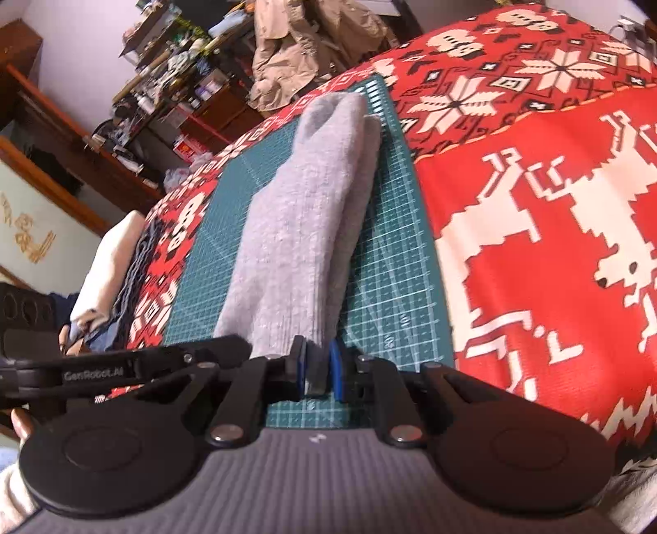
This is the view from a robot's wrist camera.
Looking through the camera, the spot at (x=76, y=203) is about 1497 mm away.
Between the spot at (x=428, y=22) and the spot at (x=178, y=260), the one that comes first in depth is the spot at (x=178, y=260).
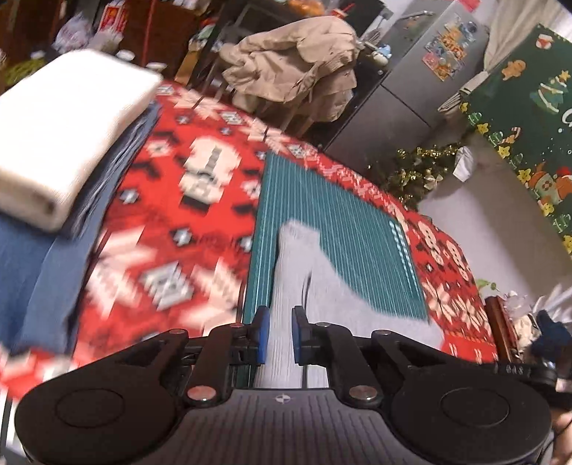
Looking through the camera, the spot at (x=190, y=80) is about 1355 mm away.
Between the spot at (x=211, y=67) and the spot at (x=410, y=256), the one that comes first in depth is the spot at (x=410, y=256).
